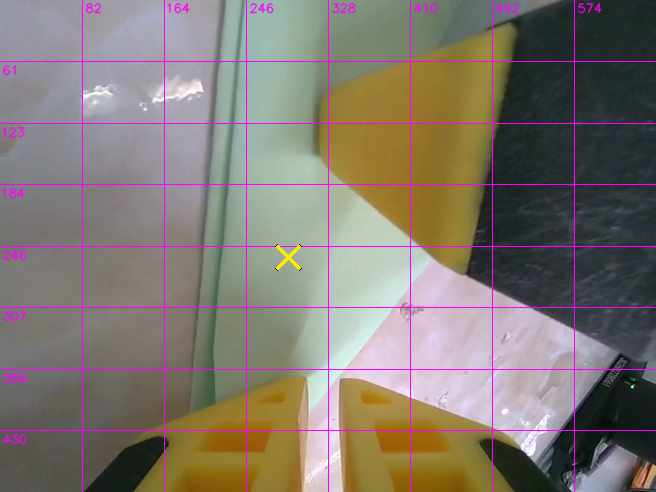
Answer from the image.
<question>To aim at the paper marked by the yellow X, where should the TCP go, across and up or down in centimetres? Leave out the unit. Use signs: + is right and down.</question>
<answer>-0.8, -3.1</answer>
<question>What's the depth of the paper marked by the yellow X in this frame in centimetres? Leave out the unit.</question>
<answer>8.9</answer>
